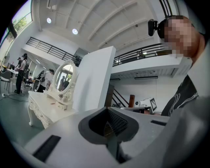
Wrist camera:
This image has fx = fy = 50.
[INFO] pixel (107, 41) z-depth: 4.11 meters.
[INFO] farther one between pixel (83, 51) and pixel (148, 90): Pixel (83, 51).
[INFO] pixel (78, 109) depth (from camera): 1.01 meters.
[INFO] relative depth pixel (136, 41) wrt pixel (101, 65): 2.10 meters.
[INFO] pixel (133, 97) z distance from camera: 1.65 meters.
